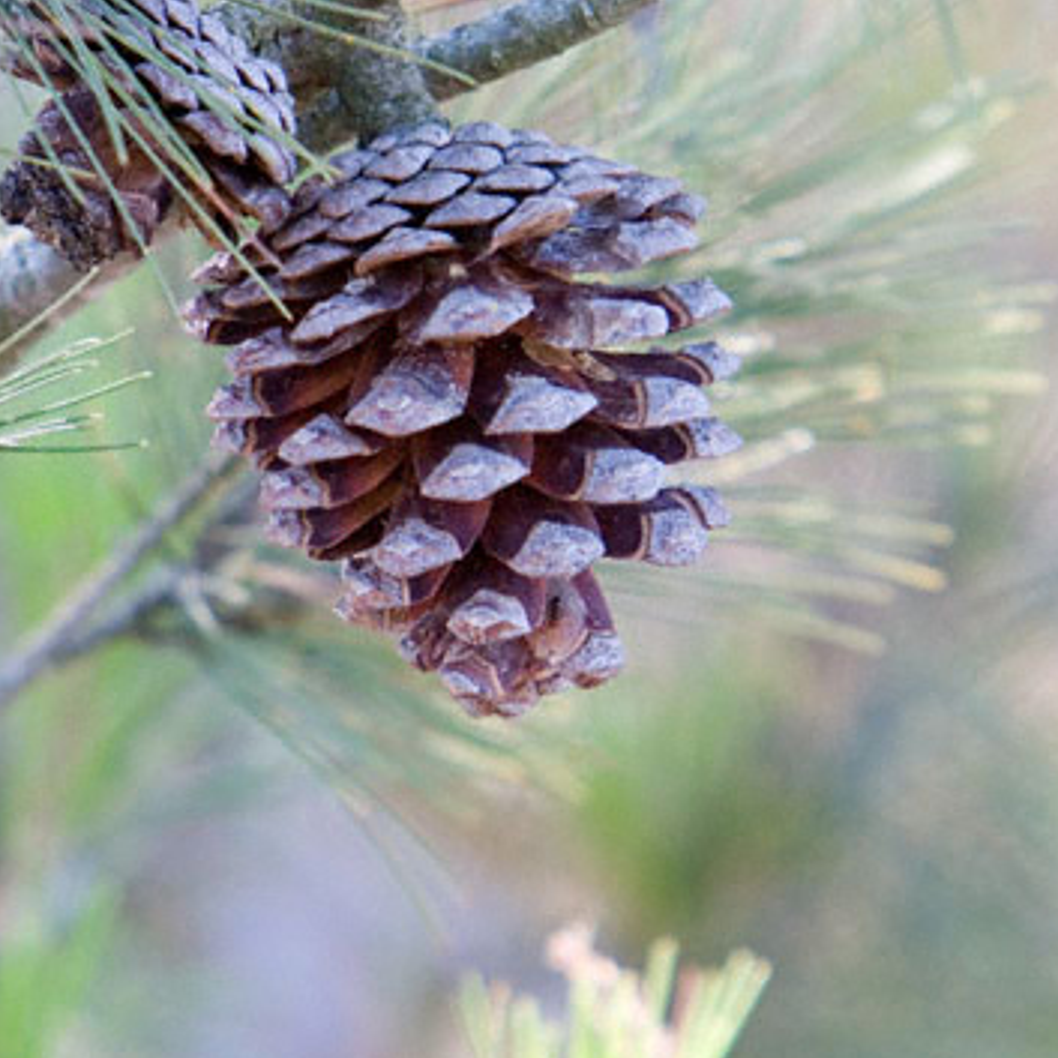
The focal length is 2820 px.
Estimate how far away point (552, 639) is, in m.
0.381
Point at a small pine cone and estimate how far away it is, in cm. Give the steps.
Position in the image: (475, 397)
Edge pixels: (403, 133), (552, 690)
Apparent size = sqrt((552 - 403)**2 + (690 - 133)**2) = 577 px
Actual size ~ 7.6 cm
Depth = focal length * actual size / apparent size = 2820 * 7.6 / 577 = 37.1 cm
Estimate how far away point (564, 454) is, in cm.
37.9
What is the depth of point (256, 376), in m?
0.372
